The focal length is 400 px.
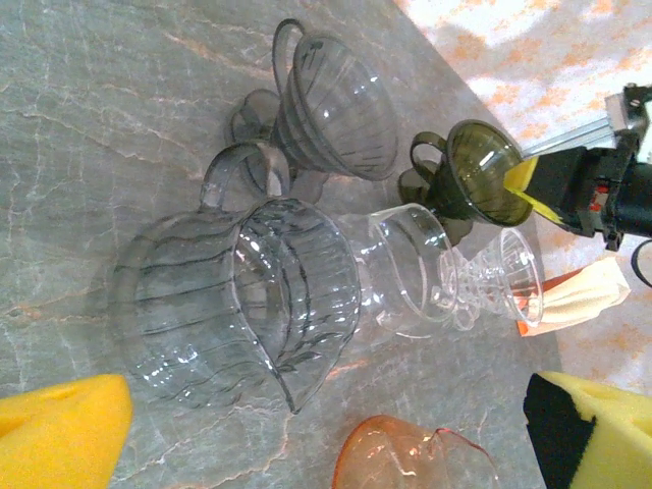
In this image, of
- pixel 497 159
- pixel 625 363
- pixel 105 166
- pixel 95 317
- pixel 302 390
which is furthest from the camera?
pixel 625 363

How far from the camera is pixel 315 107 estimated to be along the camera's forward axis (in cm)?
29.8

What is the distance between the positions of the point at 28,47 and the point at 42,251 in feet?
0.362

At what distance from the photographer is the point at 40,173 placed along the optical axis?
0.649 ft

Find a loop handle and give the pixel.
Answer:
(423,153)

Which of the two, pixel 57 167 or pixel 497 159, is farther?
pixel 497 159

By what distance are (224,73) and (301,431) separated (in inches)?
10.43

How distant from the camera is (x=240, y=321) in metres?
0.152

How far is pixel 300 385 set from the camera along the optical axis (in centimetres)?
17.0

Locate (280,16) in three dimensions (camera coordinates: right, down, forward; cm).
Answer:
(-3.8, -21.3, 37.1)

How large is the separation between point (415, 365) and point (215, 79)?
0.303 metres

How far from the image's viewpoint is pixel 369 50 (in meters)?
0.478

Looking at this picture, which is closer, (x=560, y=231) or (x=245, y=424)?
(x=245, y=424)

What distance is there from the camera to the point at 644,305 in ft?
2.235

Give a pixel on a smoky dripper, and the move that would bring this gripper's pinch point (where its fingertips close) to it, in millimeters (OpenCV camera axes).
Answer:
(341,112), offset (15, -136, 212)

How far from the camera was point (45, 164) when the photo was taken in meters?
0.200

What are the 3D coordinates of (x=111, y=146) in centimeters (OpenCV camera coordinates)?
(-12.0, -5.7, 22.7)

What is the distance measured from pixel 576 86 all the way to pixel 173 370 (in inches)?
32.58

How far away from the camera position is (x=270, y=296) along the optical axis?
0.273 metres
